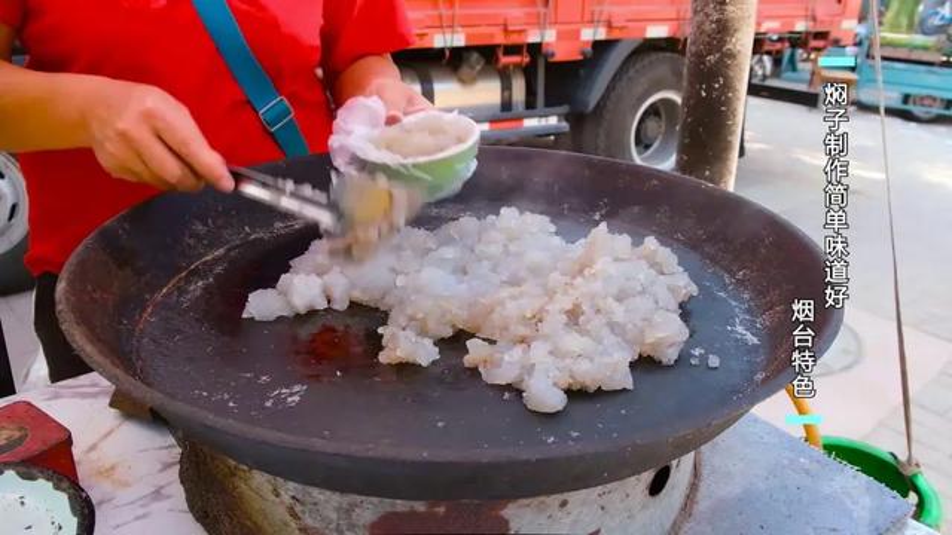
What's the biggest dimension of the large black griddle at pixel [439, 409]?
It's 61.5 centimetres long.
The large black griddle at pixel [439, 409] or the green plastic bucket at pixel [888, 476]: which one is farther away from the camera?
the green plastic bucket
